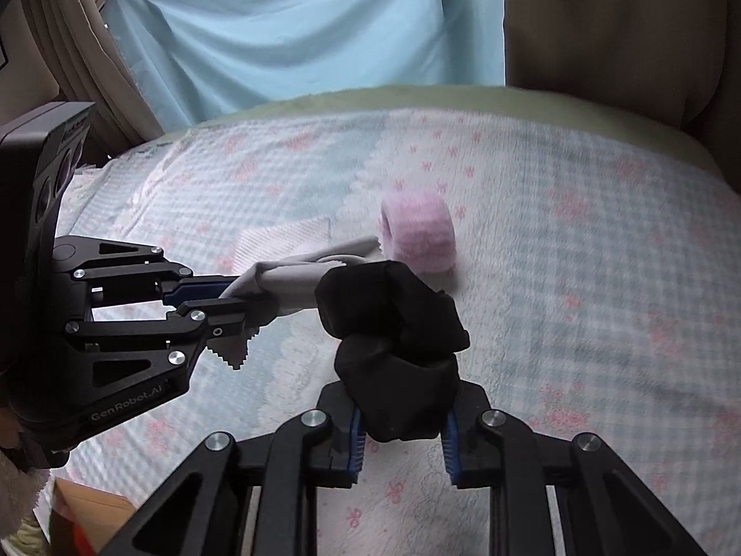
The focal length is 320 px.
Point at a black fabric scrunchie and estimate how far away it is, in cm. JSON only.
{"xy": [400, 333], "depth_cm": 10.2}
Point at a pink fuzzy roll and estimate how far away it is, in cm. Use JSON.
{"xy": [418, 228], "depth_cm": 23.0}
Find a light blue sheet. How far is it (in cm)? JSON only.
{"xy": [317, 20], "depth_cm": 55.7}
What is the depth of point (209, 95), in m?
0.797
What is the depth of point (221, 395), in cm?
23.9
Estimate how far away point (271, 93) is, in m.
0.766
